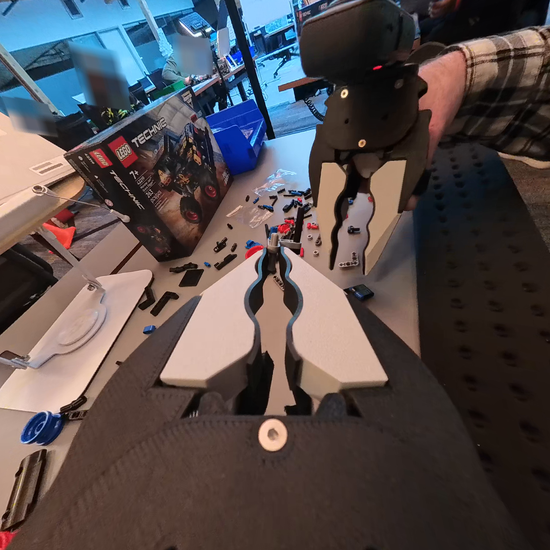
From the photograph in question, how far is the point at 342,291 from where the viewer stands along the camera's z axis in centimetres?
9.6

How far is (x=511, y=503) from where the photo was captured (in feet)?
0.390

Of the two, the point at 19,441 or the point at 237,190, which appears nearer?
the point at 19,441

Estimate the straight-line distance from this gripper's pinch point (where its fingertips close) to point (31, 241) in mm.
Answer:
4074

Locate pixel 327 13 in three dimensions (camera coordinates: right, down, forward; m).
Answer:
(0.026, -0.126, 0.112)

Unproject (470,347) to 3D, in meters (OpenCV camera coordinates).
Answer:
(0.143, 0.053, 0.169)

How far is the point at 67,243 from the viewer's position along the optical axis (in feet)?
8.826

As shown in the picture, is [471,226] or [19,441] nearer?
[471,226]

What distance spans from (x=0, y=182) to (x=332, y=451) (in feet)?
1.339

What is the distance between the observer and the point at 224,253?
37.8 centimetres

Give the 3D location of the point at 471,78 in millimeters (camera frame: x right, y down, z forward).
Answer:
(164, -164, 192)

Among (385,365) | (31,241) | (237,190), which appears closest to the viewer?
(385,365)

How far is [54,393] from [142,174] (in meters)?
0.304

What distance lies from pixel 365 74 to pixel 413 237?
17.6cm

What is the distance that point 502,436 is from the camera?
5.31 inches

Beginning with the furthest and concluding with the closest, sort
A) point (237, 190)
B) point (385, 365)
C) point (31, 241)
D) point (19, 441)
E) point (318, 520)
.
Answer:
point (31, 241)
point (237, 190)
point (19, 441)
point (385, 365)
point (318, 520)

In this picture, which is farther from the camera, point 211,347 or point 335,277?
point 335,277

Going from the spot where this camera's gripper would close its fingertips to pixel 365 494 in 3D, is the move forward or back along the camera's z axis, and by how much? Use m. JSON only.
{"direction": "back", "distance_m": 0.110}

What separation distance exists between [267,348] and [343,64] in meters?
0.227

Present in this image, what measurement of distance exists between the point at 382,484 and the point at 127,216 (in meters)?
0.388

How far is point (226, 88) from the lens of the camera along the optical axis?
2.583 m

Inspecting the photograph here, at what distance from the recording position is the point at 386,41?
0.116 meters

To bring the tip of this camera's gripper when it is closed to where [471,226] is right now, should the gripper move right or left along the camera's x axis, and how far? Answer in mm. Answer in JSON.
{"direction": "right", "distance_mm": 201}

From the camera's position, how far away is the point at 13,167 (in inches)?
10.85

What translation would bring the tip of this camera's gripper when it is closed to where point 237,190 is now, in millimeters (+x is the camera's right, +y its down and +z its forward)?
(-84, -173, 364)

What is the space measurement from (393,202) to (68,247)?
3.530m

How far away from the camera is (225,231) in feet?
1.381
